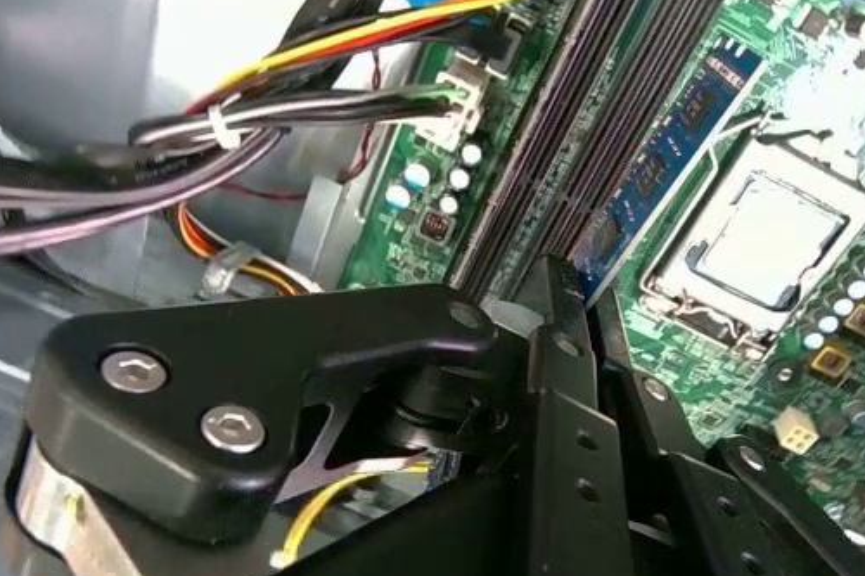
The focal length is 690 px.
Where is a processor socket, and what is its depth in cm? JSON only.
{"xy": [767, 230], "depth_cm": 21.3}
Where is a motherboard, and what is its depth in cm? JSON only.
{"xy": [824, 225], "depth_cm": 21.1}
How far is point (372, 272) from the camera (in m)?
0.240
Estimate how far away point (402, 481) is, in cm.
30.4
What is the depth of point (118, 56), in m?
0.228
